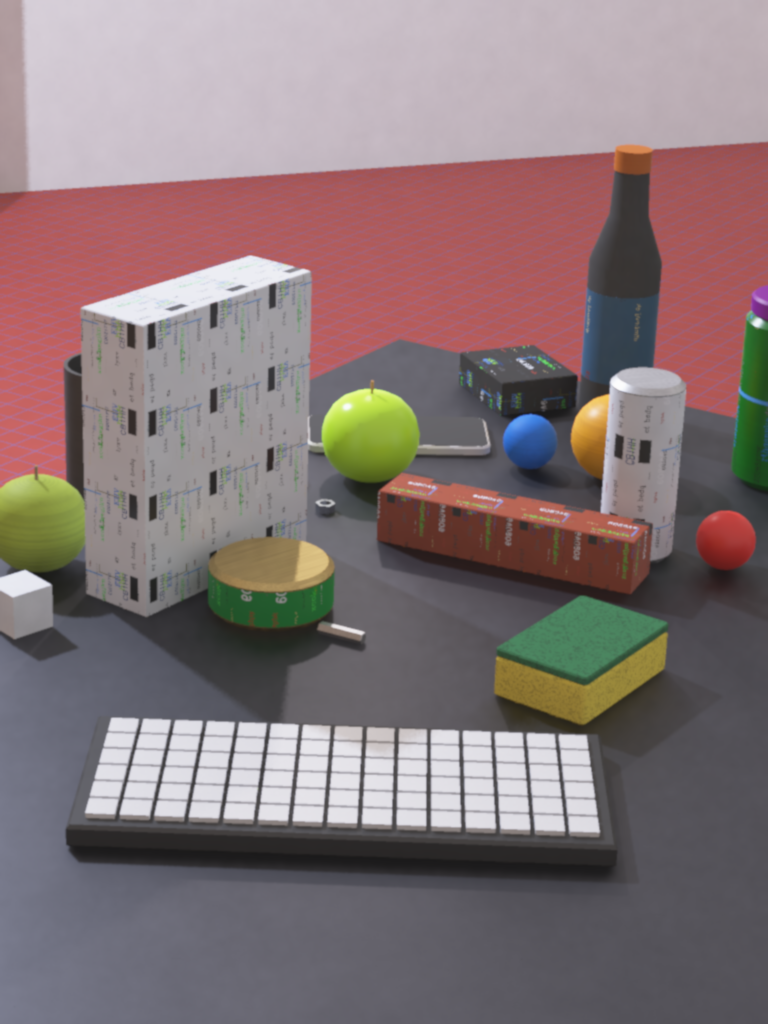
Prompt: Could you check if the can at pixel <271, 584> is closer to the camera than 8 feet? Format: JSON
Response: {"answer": true}

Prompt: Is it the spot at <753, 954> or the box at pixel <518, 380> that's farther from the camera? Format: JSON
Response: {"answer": "box at pixel <518, 380>"}

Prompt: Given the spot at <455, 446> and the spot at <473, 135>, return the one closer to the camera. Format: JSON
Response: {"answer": "spot at <455, 446>"}

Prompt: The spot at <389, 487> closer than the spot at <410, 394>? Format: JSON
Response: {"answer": true}

